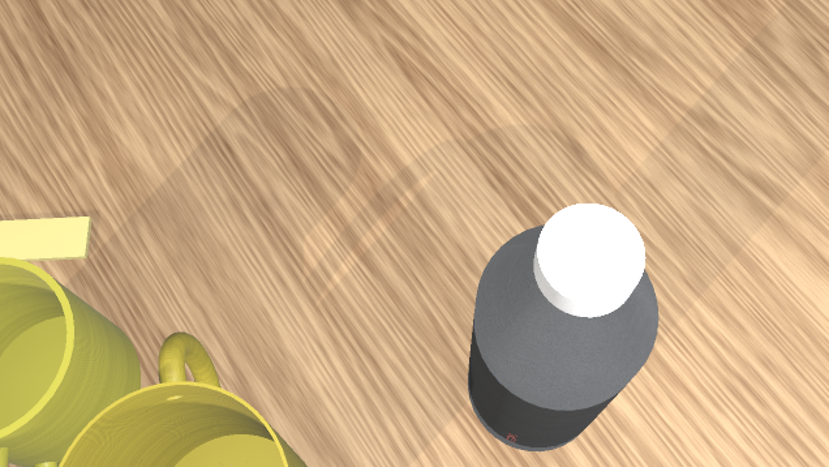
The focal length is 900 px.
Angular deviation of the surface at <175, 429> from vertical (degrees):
2 deg
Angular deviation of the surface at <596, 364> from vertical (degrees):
25 deg
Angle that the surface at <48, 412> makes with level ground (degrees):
89 deg
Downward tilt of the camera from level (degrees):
70 deg
